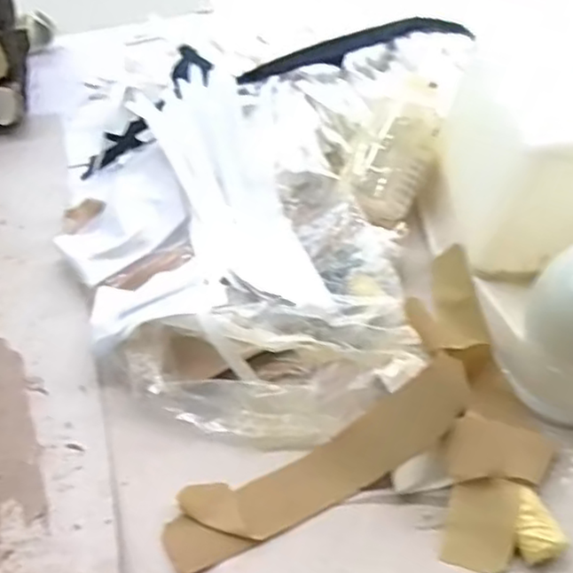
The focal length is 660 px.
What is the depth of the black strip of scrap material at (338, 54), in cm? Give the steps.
Edges: (235, 80), (468, 29)
Physical span ≈ 21.7 cm
Apparent span = sqrt((468 - 235)^2 + (80 - 29)^2) = 239 px
Depth = focal length * physical span / apparent span = 660 * 21.7 / 239 = 59.9 cm
